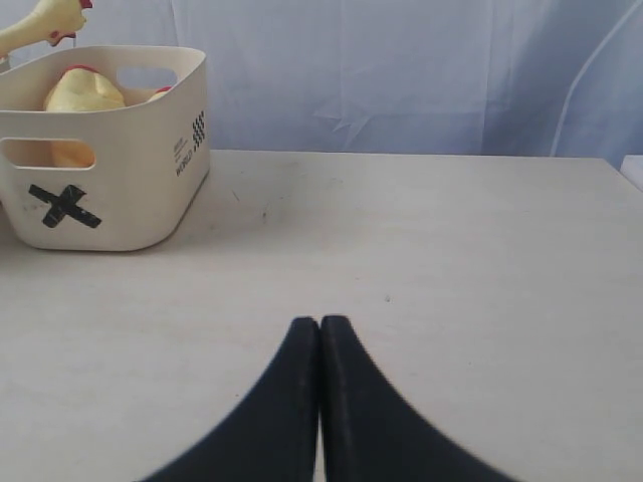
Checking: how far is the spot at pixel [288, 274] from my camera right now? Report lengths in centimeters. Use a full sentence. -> From the lens, the spot at pixel [288, 274] is about 45 cm away.
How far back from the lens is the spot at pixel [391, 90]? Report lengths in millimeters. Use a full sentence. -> The camera sees the spot at pixel [391, 90] at a depth of 761 mm.
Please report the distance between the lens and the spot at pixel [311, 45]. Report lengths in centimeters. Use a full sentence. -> The spot at pixel [311, 45] appears at a camera distance of 73 cm.
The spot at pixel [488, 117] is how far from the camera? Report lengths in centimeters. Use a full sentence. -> Measured from the camera, the spot at pixel [488, 117] is 77 cm away.
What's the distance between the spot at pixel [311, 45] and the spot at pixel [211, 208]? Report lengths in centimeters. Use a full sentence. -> Taking depth into account, the spot at pixel [311, 45] and the spot at pixel [211, 208] are 32 cm apart.
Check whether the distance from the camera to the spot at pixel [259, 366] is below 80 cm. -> yes
